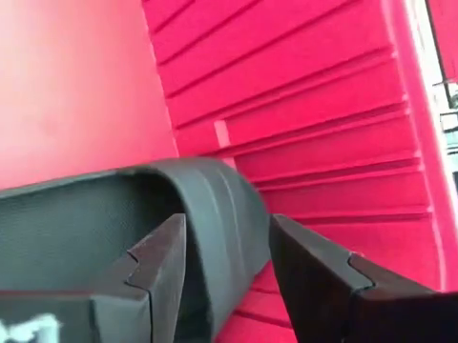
(1) Please find the distance between the black slide near (27, 242) and the gripper's fingertips.
[a] 0.22 m
[b] 0.10 m
Solution: [b] 0.10 m
